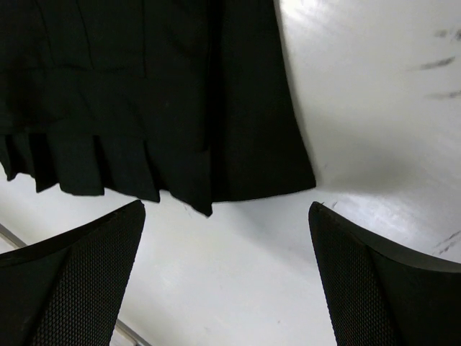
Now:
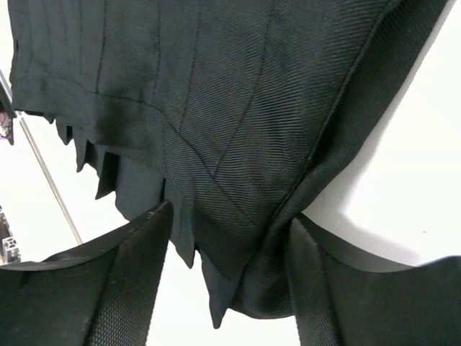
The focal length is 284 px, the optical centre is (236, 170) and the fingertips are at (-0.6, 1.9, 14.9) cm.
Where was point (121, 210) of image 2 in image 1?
[69, 190]
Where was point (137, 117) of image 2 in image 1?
[43, 83]
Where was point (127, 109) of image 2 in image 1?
[31, 78]
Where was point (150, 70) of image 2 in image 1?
[38, 28]
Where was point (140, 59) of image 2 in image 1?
[23, 21]
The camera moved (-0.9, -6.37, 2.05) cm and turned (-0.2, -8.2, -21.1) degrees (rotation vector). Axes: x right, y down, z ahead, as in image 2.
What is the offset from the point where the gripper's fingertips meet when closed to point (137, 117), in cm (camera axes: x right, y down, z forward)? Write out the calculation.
Match in image 1: (43, 83)
Lens distortion: small
Without the rotation = (43, 83) rotated by (0.2, 8.2, 21.1) degrees = (136, 36)
Disparity in y = 36 - 117 = -81 px
Pixels from centre = 36 - 170 = -134 px
Depth = (focal length · move down - pixels from centre · move ahead) / disparity = (284 · (-6.37) - (-134) · 2.05) / (-81) = (-1809.08 - (-274.7)) / (-81) = -1534.38 / (-81) = 18.9 cm
Right of the camera = (x - centre x) · depth / focal length = (137 - 236) · 18.9 / 284 = -6.6 cm
Down from the camera = (y - centre y) · depth / focal length = (117 - 170) · 18.9 / 284 = -3.5 cm
Offset = (right, down, depth) - fingertips = (-6.6, -3.5, 18.9) - (-0.6, 1.9, 14.9) = (-6.0, -5.4, 4.0) cm
Between the fingers? no
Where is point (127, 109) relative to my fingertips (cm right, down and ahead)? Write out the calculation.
Match in image 1: (31, 78)
Lens distortion: small
Without the rotation = (31, 78) rotated by (0.2, 8.2, 21.1) degrees = (128, 28)
Disparity in y = 28 - 109 = -81 px
Pixels from centre = 28 - 170 = -142 px
Depth = (focal length · move down - pixels from centre · move ahead) / disparity = (284 · (-6.37) - (-142) · 2.05) / (-81) = (-1809.08 - (-291.1)) / (-81) = -1517.98 / (-81) = 18.7 cm
Right of the camera = (x - centre x) · depth / focal length = (127 - 236) · 18.7 / 284 = -7.2 cm
Down from the camera = (y - centre y) · depth / focal length = (109 - 170) · 18.7 / 284 = -4.0 cm
Offset = (right, down, depth) - fingertips = (-7.2, -4.0, 18.7) - (-0.6, 1.9, 14.9) = (-6.6, -5.9, 3.8) cm
Between the fingers? no
